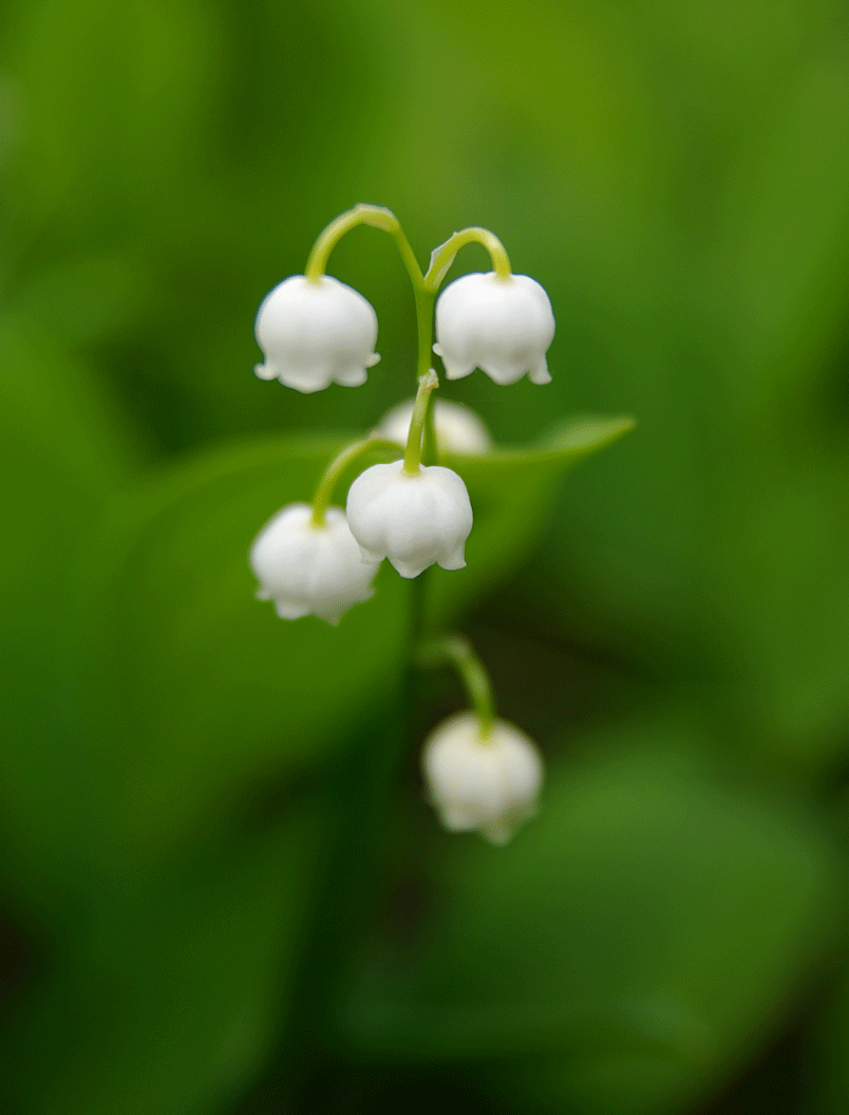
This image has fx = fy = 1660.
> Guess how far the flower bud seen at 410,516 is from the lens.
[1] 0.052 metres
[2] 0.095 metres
2
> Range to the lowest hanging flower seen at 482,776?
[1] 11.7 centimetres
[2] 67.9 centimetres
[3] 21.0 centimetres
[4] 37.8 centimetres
1
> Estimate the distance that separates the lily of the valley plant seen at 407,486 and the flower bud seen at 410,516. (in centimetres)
0.2 centimetres
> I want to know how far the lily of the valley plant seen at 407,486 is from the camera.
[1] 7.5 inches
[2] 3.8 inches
2
